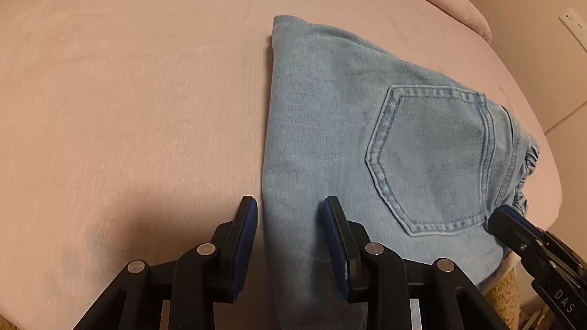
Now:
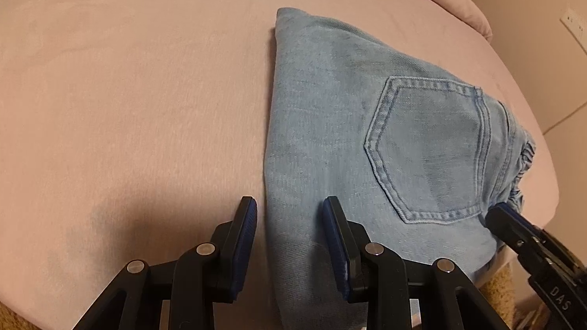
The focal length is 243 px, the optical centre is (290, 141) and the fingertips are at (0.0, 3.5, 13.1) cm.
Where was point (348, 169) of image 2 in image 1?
[348, 183]
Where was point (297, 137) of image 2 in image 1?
[295, 153]
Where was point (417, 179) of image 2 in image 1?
[420, 190]
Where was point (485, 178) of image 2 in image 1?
[489, 186]
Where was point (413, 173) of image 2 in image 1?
[415, 184]
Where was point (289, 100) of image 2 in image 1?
[286, 114]
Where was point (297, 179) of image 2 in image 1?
[296, 195]
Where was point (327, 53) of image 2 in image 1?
[326, 62]
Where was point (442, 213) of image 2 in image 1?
[446, 224]
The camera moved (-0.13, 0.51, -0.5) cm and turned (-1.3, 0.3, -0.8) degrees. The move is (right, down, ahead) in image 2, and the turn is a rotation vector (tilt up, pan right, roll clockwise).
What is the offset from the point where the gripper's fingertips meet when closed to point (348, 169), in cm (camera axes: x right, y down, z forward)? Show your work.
Same point in image 1: (348, 183)
Lens distortion: too large to triangulate
Estimated depth: about 12.7 cm
Right of the camera = (x - centre x) * depth / focal length = (348 - 290) * 12.7 / 243 = 3.0 cm
Down from the camera = (y - centre y) * depth / focal length = (169 - 141) * 12.7 / 243 = 1.5 cm
Offset = (right, down, depth) - fingertips = (3.0, 1.5, 12.7) - (0.0, 3.5, 13.1) = (3.0, -2.0, -0.4) cm
Would closing now pinch that exact spot? no
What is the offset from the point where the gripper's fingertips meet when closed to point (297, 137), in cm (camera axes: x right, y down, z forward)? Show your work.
Same point in image 1: (295, 153)
Lens distortion: small
With the camera's turn undone = (295, 153) rotated by (1.3, -0.3, 0.8) degrees = (294, 148)
Disparity in y = 148 - 137 = 11 px
Pixels from centre = 148 - 141 = 7 px
Depth = (focal length * move down - pixels from centre * move ahead) / disparity = (243 * 0.51 - 7 * (-0.5)) / 11 = (123.93 - (-3.5)) / 11 = 127.43 / 11 = 11.6 cm
Right of the camera = (x - centre x) * depth / focal length = (297 - 290) * 11.6 / 243 = 0.3 cm
Down from the camera = (y - centre y) * depth / focal length = (137 - 141) * 11.6 / 243 = -0.2 cm
Offset = (right, down, depth) - fingertips = (0.3, -0.2, 11.6) - (0.0, 3.5, 13.1) = (0.3, -3.7, -1.5) cm
Would closing now pinch that exact spot? no
